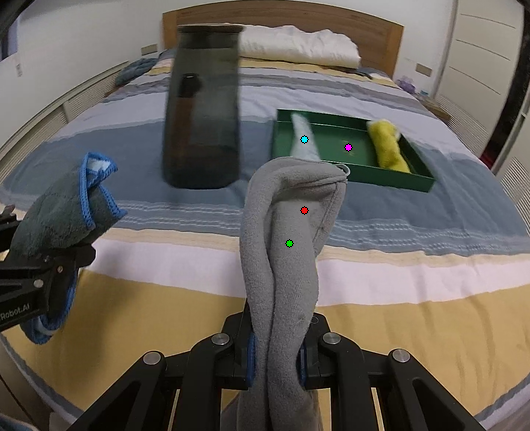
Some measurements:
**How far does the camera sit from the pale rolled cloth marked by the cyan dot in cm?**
Close to 38.5 cm.

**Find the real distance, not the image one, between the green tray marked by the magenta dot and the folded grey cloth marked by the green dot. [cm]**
The distance is about 42.0 cm.

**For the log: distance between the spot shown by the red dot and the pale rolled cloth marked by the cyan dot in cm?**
I get 30.2 cm.

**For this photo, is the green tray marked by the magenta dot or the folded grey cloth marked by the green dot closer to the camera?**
The closer one is the folded grey cloth.

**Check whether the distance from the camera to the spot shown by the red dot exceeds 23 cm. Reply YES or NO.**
NO.

